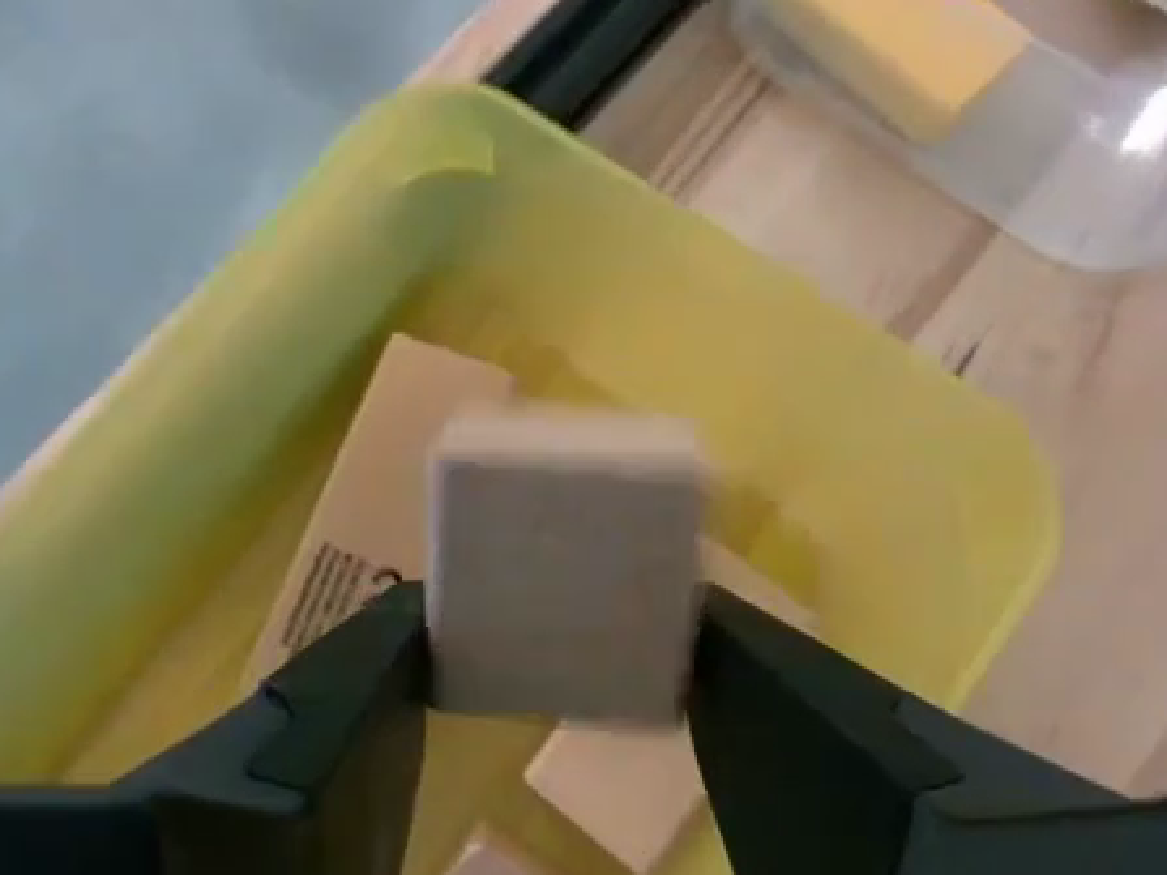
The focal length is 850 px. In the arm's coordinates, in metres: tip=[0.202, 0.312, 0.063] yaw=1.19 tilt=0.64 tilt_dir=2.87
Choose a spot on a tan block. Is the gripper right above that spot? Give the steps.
Tan block: pixel (562, 581)
Going straight down, the gripper lands at: (569, 625)
Gap right in the picture: about -0.001 m
Gap up in the picture: about 0.003 m
Picture right, in the arm's axes = (cos(yaw), sin(yaw)) = (cos(1.19), sin(1.19)) = (0.372, 0.928)
Picture up, in the arm's axes = (-sin(yaw), cos(yaw)) = (-0.928, 0.372)
Move = gap right * picture right + gap up * picture up = -0.001 * (0.372, 0.928) + 0.003 * (-0.928, 0.372) = (-0.003, 0.000) m
Target = tip + move = (0.202, 0.312) + (-0.003, 0.000) = (0.199, 0.312) m
Length of the move = sqrt((-0.003)^2 + 0.000^2) = 0.003 m
Lined up (within 0.02 m)? 0.003 < 0.02, so yes
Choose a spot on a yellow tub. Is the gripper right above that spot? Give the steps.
Yellow tub: pixel (839, 393)
Going straight down, the gripper lands at: (569, 625)
Gap right in the picture: about 0.047 m
Gap up in the picture: about 0.041 m
Picture right, in the arm's axes = (cos(yaw), sin(yaw)) = (cos(1.19), sin(1.19)) = (0.372, 0.928)
Picture up, in the arm's axes = (-sin(yaw), cos(yaw)) = (-0.928, 0.372)
Move = gap right * picture right + gap up * picture up = 0.047 * (0.372, 0.928) + 0.041 * (-0.928, 0.372) = (-0.021, 0.059) m
Target = tip + move = (0.202, 0.312) + (-0.021, 0.059) = (0.181, 0.371) m
Length of the move = sqrt((-0.021)^2 + 0.059^2) = 0.063 m
Lined up (within 0.02 m)? 0.063 >= 0.02, so no
